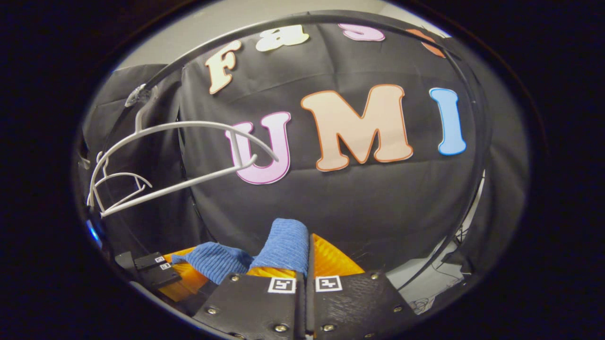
What depth would a depth sensor at the camera report for pixel 241,224? (in cm) Number only. 65.4
What's the camera depth reading for pixel 322,171? (in cm) Number only. 53.5
I want to know how far pixel 211,199 is from the camera. (in cm) Number only. 63.7
Compare the depth of pixel 254,236 and pixel 315,249. Which is farther? pixel 254,236
